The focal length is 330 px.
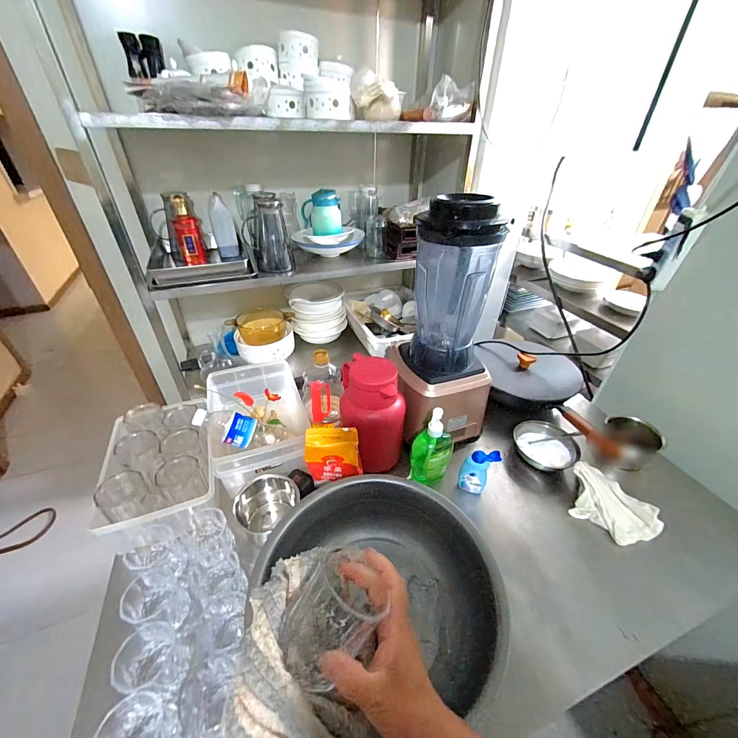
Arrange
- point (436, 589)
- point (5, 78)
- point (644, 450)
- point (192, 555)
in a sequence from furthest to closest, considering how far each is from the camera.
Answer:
point (5, 78)
point (644, 450)
point (192, 555)
point (436, 589)

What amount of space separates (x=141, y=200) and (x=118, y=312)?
486mm

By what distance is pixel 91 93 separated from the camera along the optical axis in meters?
1.06

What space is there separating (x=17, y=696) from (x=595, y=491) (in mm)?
1909

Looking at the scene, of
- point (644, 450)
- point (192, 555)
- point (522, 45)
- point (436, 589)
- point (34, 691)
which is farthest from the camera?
point (522, 45)

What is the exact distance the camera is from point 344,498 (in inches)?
24.01

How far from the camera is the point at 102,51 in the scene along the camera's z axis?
1.04 meters

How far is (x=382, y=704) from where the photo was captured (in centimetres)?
24.6

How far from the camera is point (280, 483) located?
1.985ft

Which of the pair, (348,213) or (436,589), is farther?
(348,213)

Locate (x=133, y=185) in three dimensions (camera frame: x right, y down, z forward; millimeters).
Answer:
(-877, -685, 1223)

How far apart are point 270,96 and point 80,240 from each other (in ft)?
2.98

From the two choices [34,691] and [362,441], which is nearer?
[362,441]

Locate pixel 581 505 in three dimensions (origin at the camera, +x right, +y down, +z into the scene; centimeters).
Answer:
(43.7, 28.0, 67.4)

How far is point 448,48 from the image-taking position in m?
1.26

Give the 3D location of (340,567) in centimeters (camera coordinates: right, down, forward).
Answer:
(-2.8, 19.7, 32.5)

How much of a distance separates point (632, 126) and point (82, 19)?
1941 millimetres

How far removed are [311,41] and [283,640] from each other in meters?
1.53

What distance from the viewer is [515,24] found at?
1.45 metres

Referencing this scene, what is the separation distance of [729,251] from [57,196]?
2.01 meters

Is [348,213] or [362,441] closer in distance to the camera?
[362,441]

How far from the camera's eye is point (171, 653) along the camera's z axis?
0.46 meters

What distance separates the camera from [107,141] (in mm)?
1107
